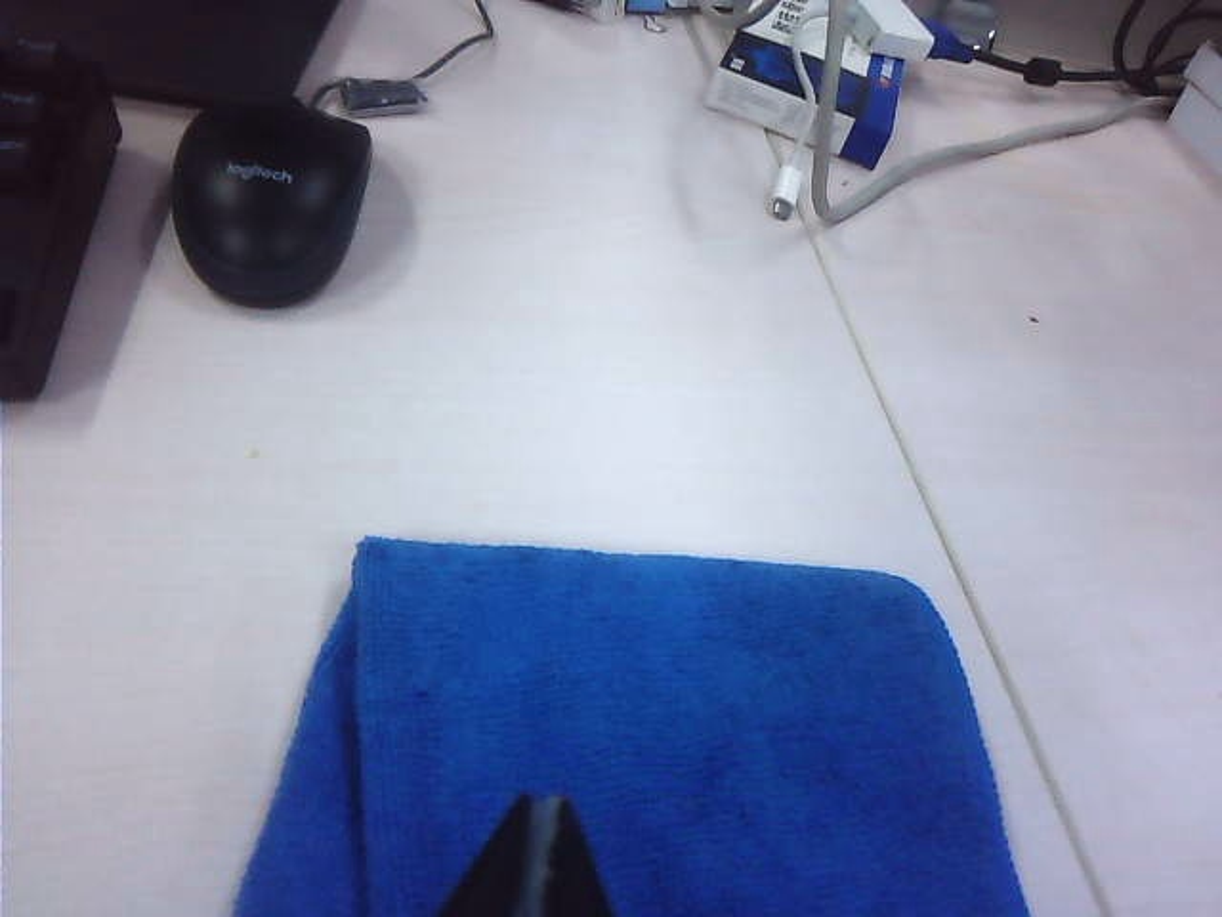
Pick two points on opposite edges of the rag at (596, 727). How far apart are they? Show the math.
Real size ≈ 16.8 cm
Edge pixels: (296, 727), (980, 727)
Size in pixels = 980 - 296 = 684 px
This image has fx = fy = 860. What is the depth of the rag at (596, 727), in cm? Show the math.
Distance = focal length · real size / size in pixels = 860 · 16.8 / 684 = 21.1 cm
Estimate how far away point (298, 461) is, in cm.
25.8
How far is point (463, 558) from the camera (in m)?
0.227
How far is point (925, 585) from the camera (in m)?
0.282
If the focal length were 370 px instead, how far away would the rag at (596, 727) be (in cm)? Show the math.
Distance = focal length · real size / size in pixels = 370 · 16.8 / 684 = 9.1 cm
